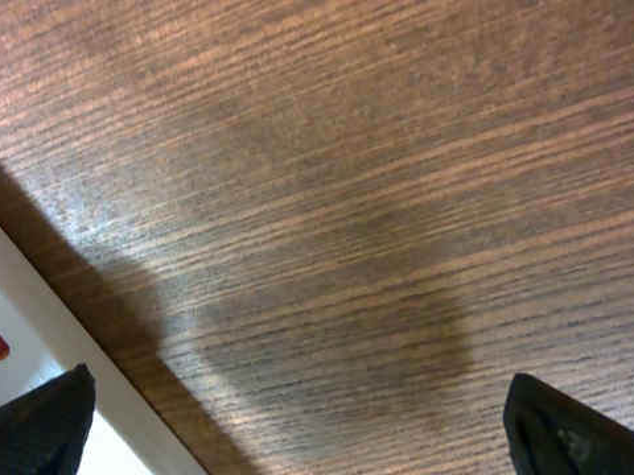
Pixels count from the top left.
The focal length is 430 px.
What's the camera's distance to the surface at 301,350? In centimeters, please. 11.8
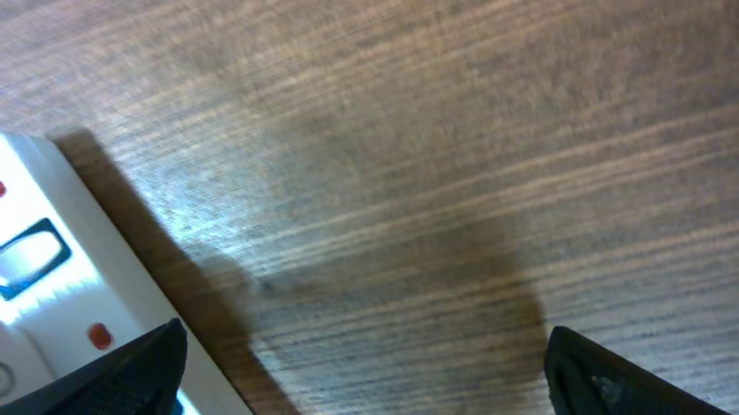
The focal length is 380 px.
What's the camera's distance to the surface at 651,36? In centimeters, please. 9.7
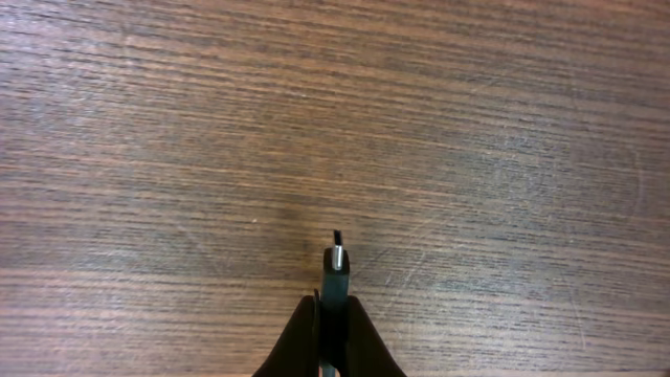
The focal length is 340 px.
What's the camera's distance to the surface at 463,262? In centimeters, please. 10.9
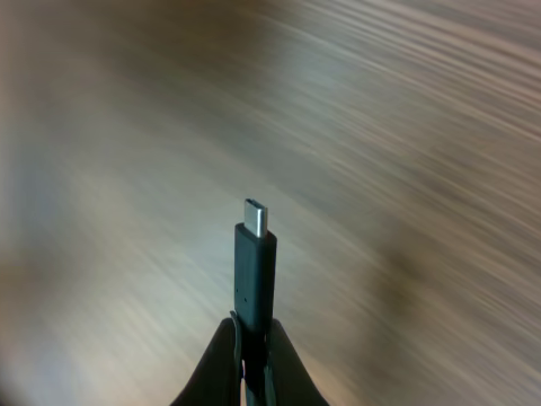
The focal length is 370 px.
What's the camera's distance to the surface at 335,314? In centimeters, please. 13.1
